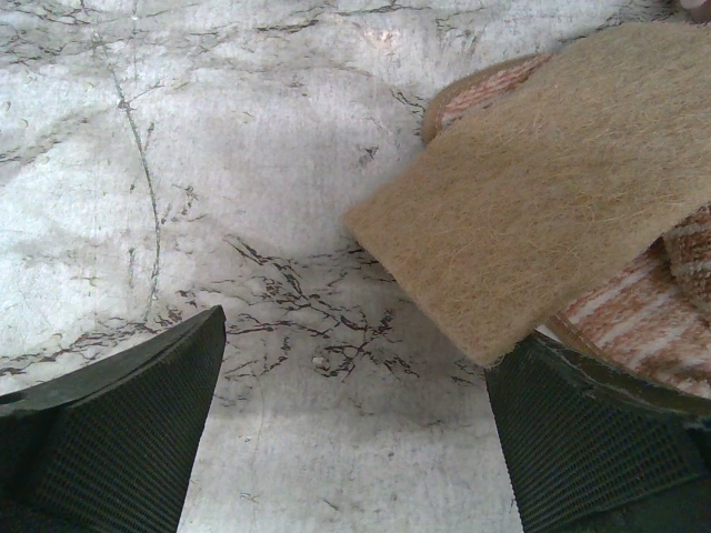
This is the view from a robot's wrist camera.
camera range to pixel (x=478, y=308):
12.3 cm
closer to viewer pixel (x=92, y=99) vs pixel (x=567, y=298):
Pixel (x=567, y=298)
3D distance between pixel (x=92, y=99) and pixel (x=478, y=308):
19.9 cm
